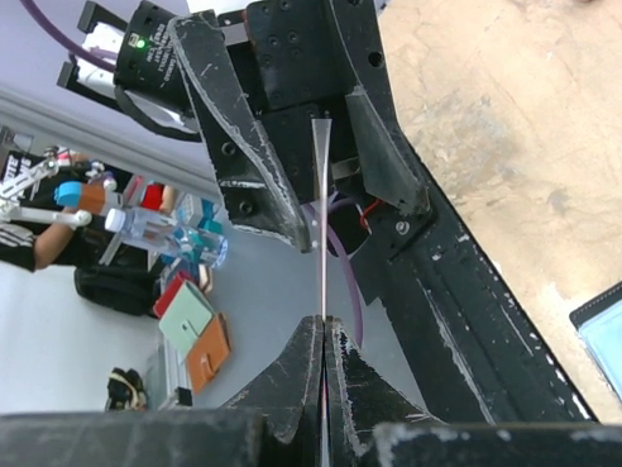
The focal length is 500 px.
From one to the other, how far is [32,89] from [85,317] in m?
2.380

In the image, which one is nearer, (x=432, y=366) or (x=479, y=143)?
(x=432, y=366)

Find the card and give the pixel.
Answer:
(323, 234)

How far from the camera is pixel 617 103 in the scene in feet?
1.160

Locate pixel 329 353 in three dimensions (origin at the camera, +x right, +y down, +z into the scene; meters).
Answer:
(0.004, 0.027, 0.108)

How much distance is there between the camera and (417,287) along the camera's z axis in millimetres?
449

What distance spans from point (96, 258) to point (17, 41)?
1146 millimetres

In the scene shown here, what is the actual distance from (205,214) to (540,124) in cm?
60.8

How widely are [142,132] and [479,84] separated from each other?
0.491m

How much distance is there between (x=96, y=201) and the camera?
33.16 inches

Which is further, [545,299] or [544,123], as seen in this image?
[544,123]

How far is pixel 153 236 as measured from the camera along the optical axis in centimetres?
74.3

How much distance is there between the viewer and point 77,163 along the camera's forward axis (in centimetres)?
154.5

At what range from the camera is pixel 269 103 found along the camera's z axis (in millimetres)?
248

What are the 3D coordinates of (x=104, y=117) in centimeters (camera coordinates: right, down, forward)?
(-28.9, -16.2, 71.5)

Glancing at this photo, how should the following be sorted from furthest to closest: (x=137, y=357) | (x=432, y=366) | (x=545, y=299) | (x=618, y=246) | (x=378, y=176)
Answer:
1. (x=137, y=357)
2. (x=432, y=366)
3. (x=545, y=299)
4. (x=618, y=246)
5. (x=378, y=176)

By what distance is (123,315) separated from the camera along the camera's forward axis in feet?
9.642

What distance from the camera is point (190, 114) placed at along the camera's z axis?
0.317m
